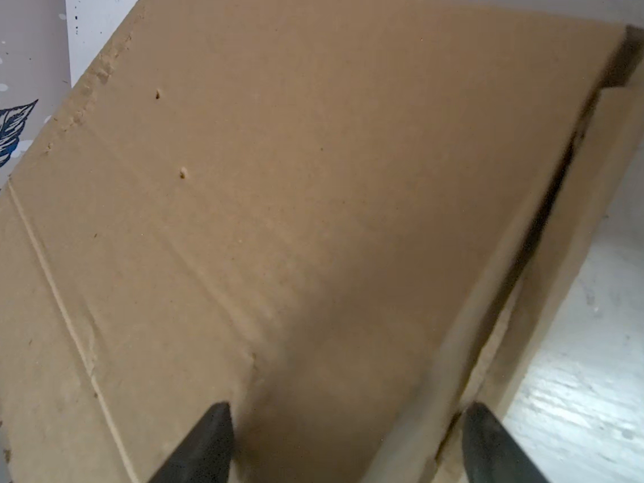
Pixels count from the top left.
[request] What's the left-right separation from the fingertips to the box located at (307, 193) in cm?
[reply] 1.1 centimetres left
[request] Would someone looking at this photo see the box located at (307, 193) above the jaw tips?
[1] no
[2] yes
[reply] 2
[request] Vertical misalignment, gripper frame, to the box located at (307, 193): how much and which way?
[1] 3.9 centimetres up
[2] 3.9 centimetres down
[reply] 1
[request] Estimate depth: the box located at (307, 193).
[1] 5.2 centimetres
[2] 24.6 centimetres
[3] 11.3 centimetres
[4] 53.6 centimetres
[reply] 3
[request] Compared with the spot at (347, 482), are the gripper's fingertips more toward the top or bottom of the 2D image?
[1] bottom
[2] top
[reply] 2
